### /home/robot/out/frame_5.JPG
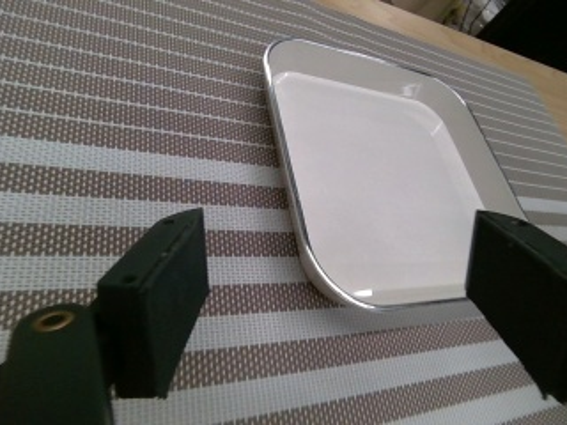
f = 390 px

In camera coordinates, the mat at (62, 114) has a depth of 15.1 centimeters.
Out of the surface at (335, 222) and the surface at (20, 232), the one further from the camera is the surface at (335, 222).
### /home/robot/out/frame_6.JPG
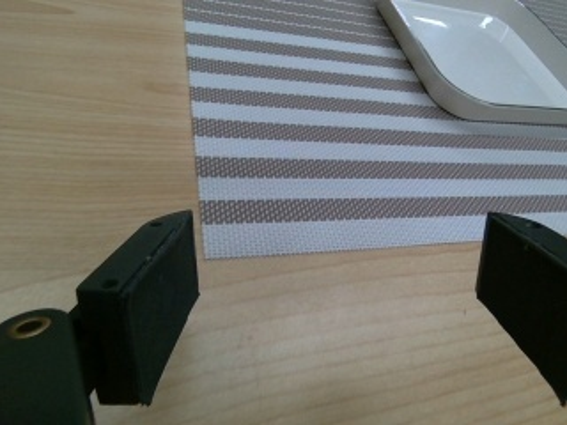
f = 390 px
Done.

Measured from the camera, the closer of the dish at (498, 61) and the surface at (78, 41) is the surface at (78, 41).
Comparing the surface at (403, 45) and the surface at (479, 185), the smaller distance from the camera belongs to the surface at (479, 185).
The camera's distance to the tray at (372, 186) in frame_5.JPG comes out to 20.3 centimeters.
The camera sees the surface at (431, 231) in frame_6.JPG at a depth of 17.5 centimeters.
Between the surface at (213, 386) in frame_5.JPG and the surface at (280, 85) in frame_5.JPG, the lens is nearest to the surface at (213, 386) in frame_5.JPG.
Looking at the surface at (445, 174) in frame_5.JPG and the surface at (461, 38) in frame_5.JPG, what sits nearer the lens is the surface at (445, 174) in frame_5.JPG.
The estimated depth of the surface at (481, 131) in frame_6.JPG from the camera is 22.9 centimeters.
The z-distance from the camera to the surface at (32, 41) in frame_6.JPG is 18.1 centimeters.
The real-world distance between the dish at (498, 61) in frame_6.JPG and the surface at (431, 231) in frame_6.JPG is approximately 19.3 centimeters.
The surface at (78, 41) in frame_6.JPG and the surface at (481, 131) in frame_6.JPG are 22.5 centimeters apart.
